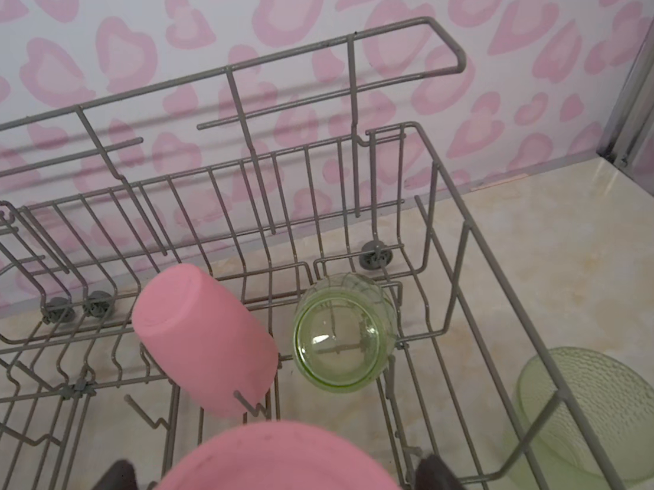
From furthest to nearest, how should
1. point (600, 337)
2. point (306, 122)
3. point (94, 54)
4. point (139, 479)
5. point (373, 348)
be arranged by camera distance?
point (306, 122)
point (600, 337)
point (94, 54)
point (139, 479)
point (373, 348)

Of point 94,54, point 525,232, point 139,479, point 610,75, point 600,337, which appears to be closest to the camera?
point 139,479

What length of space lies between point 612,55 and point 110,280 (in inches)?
24.70

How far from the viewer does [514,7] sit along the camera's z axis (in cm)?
44.0

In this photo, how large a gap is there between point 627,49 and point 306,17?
1.236ft

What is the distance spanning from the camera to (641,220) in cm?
48.4

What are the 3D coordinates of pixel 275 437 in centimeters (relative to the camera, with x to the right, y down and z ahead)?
(-1.1, 3.8, 8.1)

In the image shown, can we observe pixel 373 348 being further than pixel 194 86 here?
No

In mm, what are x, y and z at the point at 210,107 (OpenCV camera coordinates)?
(-126, -137, 414)

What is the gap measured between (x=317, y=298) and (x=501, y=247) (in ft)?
0.966

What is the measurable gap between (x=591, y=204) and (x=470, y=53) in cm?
21.6

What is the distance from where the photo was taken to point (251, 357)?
0.286 meters

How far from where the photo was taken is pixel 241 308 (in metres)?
0.290

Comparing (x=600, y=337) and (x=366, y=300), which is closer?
(x=366, y=300)

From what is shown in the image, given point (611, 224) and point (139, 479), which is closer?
point (139, 479)

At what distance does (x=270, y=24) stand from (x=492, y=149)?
1.067ft

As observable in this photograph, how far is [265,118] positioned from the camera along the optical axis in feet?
1.439

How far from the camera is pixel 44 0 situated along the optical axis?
317 mm

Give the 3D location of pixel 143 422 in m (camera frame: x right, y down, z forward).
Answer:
(-0.181, 0.163, 0.361)

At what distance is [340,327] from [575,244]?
33.8 cm

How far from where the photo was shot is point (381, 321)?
0.247 m

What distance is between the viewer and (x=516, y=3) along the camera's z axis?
1.439ft

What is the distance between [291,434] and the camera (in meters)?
0.082
